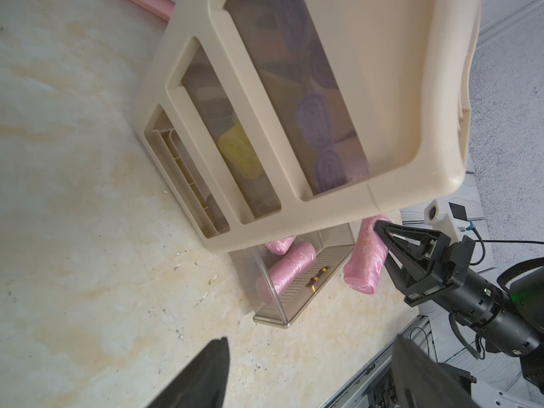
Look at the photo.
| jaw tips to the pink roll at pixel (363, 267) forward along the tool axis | 156 millimetres |
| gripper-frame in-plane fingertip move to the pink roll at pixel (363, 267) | Right by 71 millimetres; down by 87 millimetres |
